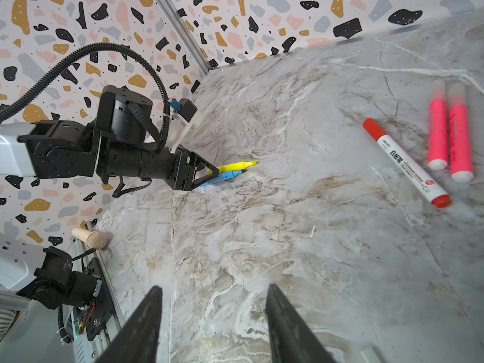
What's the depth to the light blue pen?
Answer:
Looks like 42.5cm.
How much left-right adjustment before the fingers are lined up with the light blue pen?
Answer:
About 2.5cm to the right, I think.
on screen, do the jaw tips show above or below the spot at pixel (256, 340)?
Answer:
In the 2D image, the jaw tips are above the spot at pixel (256, 340).
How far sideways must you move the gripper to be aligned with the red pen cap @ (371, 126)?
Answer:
It comes to 22.9cm to the right.
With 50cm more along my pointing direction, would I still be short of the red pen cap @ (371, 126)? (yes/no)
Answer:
No
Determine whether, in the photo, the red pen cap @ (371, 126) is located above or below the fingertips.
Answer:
The red pen cap @ (371, 126) appears above the fingertips in the photo.
